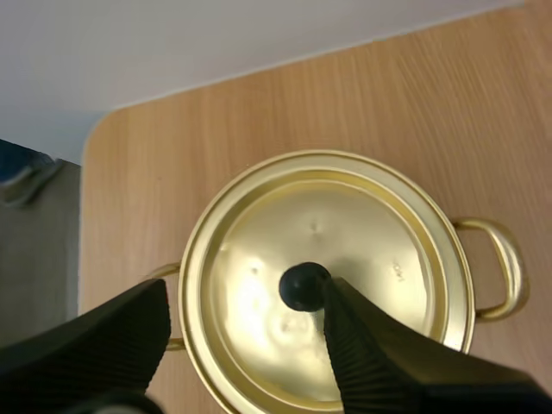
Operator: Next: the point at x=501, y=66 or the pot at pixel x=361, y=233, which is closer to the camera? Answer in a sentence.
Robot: Looking at the point at x=501, y=66 and the pot at pixel x=361, y=233, the camera sits closer to the pot at pixel x=361, y=233.
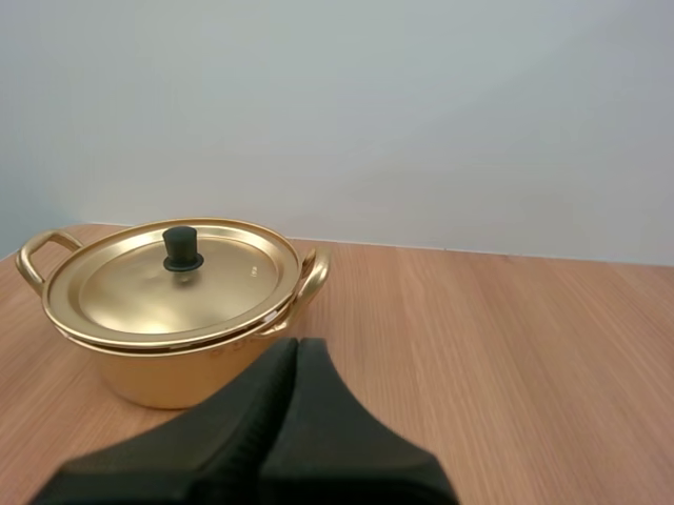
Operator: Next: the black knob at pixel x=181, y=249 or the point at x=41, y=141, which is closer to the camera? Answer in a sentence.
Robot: Looking at the black knob at pixel x=181, y=249 and the point at x=41, y=141, the camera sits closer to the black knob at pixel x=181, y=249.
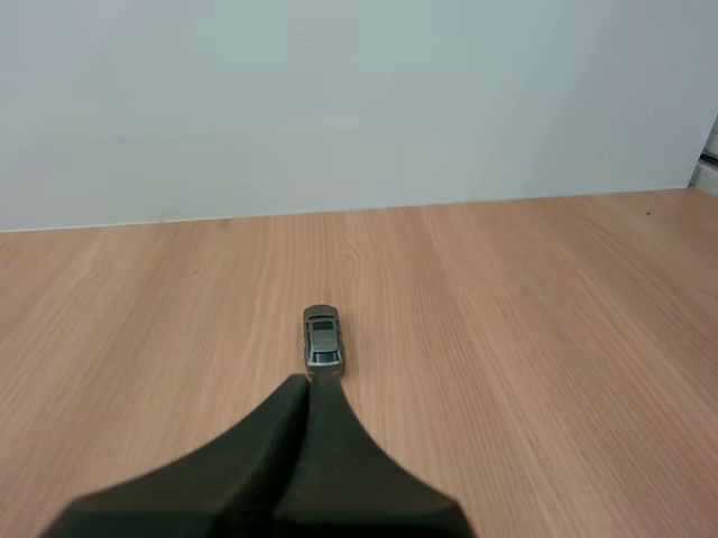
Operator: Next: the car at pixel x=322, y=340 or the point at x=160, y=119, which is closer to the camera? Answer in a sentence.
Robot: Looking at the car at pixel x=322, y=340 and the point at x=160, y=119, the camera sits closer to the car at pixel x=322, y=340.
